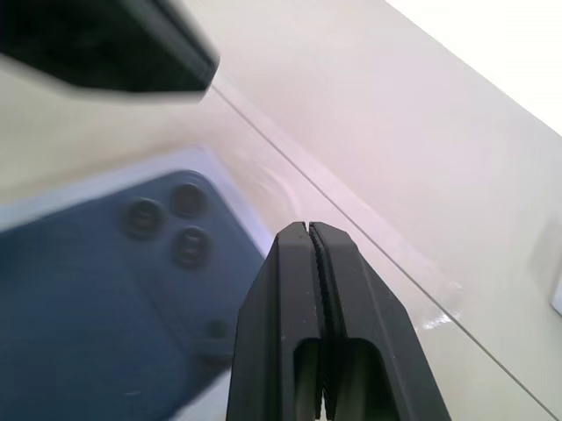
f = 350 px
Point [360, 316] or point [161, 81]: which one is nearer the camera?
point [360, 316]
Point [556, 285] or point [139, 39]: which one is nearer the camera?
point [139, 39]
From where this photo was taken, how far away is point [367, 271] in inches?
about 2.9 inches
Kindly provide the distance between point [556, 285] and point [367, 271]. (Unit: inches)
about 11.1 inches
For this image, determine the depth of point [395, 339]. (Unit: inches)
about 2.4 inches
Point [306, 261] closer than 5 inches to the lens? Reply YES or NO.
YES
